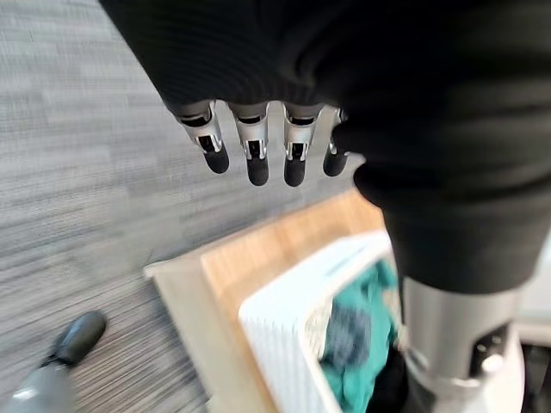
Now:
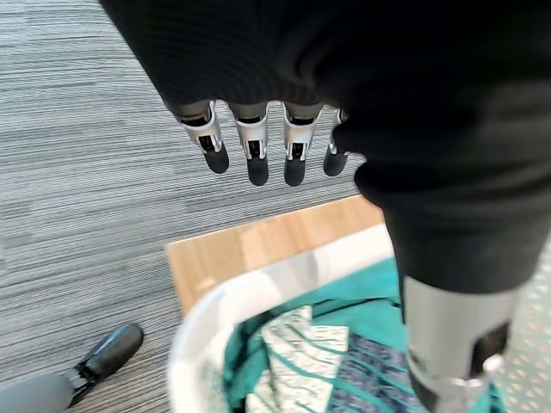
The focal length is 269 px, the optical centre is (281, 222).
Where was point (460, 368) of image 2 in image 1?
on the gripper
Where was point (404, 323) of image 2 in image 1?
on the gripper
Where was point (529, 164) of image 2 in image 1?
on the gripper
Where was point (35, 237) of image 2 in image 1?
out of view
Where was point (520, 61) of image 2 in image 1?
on the gripper
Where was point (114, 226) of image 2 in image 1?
[54, 217]
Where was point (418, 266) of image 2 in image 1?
on the gripper
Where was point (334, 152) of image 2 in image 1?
on the gripper
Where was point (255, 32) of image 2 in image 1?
on the gripper
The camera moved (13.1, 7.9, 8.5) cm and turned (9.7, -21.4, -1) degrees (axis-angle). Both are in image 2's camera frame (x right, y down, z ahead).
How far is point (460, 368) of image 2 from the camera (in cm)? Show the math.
In image 1: it moves with the camera, so can't triangulate
Depth ≈ 6.4 cm
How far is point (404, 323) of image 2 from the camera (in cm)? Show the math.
In image 1: it moves with the camera, so can't triangulate
Depth ≈ 7.7 cm
